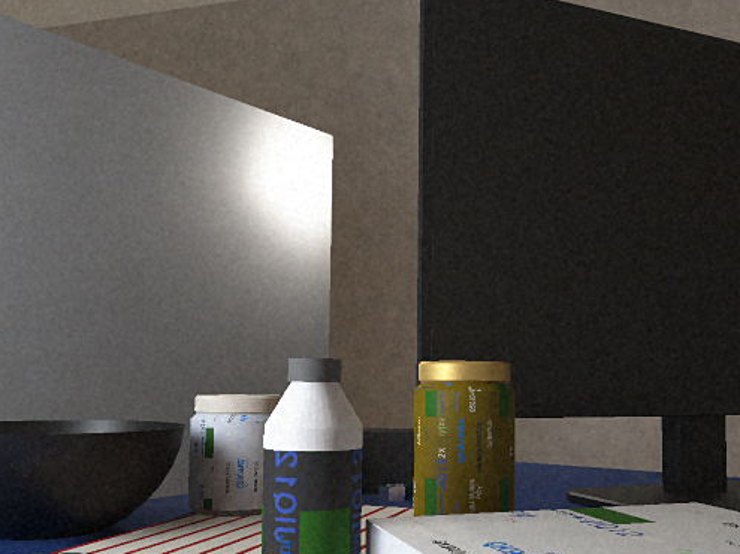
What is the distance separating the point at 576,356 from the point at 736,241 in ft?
0.707

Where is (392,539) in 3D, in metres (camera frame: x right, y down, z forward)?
(0.012, 0.136, 0.425)

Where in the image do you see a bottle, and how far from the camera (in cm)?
[311, 484], 44.1 cm

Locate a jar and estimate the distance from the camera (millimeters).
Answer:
(227, 453), 674 millimeters

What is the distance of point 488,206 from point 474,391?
188 mm

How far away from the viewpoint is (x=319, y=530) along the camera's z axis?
0.438 metres

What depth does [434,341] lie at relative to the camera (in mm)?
648

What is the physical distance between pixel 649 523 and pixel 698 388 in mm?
323

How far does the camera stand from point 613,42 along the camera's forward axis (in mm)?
742

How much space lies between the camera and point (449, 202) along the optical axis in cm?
66.6

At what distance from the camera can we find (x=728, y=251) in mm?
766

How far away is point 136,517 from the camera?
682 millimetres

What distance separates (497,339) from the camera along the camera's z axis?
0.668m

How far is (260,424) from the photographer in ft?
2.245

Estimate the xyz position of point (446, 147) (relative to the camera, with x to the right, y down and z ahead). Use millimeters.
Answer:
(62, -104, 670)
